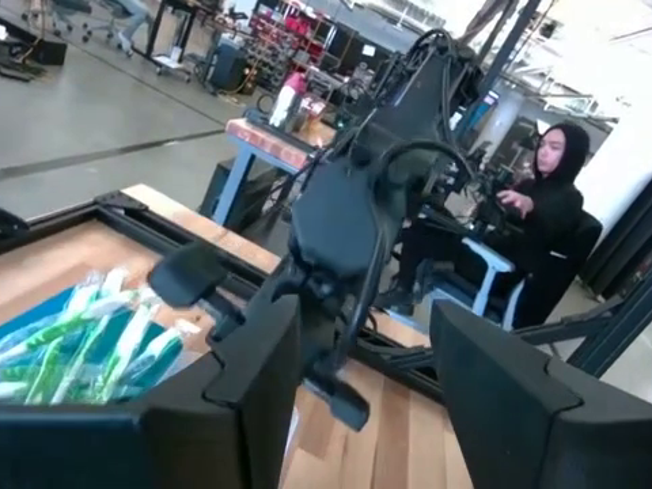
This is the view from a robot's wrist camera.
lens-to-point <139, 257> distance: 64.4 cm.
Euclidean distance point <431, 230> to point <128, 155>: 238.0 cm.
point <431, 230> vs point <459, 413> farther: Point <431, 230>.
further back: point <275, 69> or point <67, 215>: Point <275, 69>.
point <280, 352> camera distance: 7.9 cm.
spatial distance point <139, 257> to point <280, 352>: 62.4 cm.
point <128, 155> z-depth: 326.3 cm.
